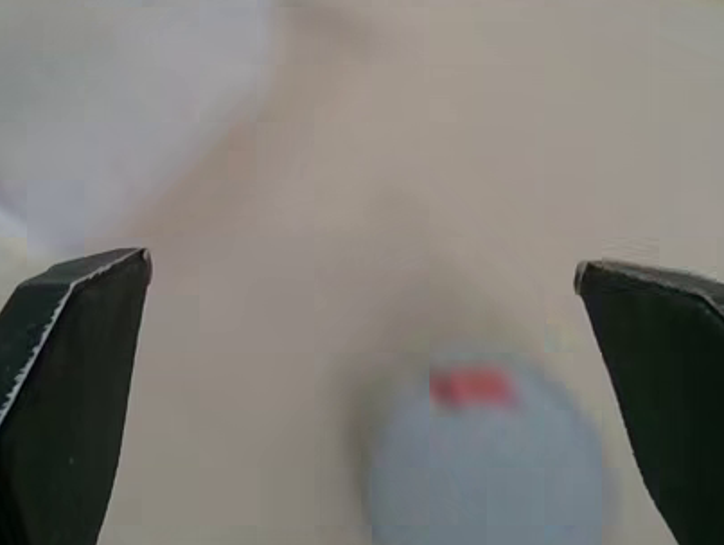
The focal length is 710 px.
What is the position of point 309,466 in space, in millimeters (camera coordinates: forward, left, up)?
(151, 11, -40)

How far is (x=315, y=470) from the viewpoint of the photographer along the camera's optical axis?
0.151 m

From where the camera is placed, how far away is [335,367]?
0.534 ft

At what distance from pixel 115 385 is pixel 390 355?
85 millimetres

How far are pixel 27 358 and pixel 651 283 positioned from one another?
0.230ft

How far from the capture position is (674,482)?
0.288 feet

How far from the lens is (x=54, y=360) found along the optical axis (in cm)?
6.8

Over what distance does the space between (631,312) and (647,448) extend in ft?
0.056

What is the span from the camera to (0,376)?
6.2cm

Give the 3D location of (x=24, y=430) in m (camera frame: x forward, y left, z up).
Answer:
(0.062, 0.030, -0.014)

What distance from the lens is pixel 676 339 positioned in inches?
3.29

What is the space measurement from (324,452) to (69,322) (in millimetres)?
91

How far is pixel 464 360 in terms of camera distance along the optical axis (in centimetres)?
16.6

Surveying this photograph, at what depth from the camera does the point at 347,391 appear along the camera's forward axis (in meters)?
0.161

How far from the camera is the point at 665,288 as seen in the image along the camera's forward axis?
85 millimetres

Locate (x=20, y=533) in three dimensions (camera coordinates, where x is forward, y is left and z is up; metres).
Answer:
(0.062, 0.030, -0.023)
